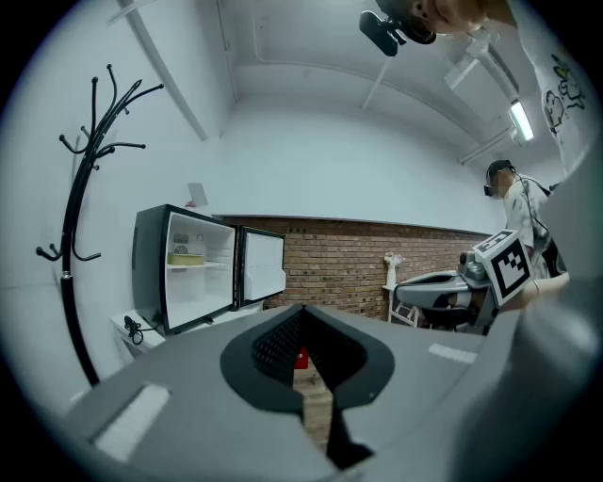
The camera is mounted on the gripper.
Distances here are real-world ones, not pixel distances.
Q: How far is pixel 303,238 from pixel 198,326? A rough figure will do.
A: approx. 108 centimeters
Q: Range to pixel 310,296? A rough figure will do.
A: approx. 132 centimeters
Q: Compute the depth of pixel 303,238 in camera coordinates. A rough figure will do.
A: approx. 136 centimeters
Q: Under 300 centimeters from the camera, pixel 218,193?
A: yes
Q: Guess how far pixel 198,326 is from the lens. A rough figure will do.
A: approx. 46 centimeters
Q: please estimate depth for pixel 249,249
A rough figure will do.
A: approx. 77 centimeters
